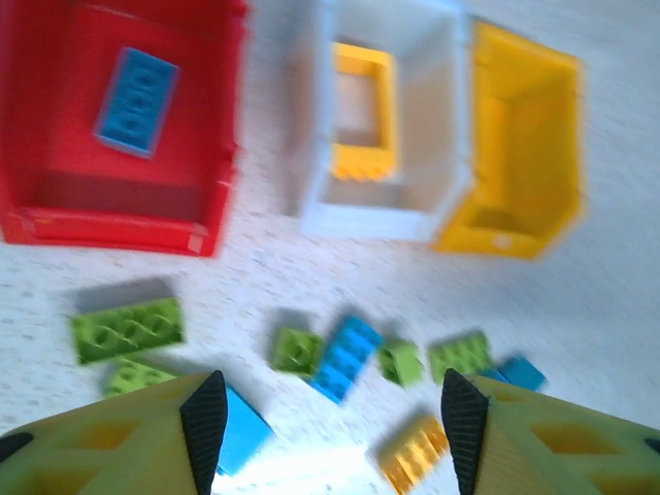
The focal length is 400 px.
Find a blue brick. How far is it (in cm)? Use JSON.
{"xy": [135, 87], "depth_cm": 26.0}
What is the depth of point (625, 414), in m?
0.464
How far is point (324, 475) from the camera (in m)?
0.318
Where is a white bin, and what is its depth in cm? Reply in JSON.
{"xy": [371, 217], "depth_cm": 30.1}
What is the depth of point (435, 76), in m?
0.320
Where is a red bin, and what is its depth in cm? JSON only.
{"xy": [113, 222], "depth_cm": 23.3}
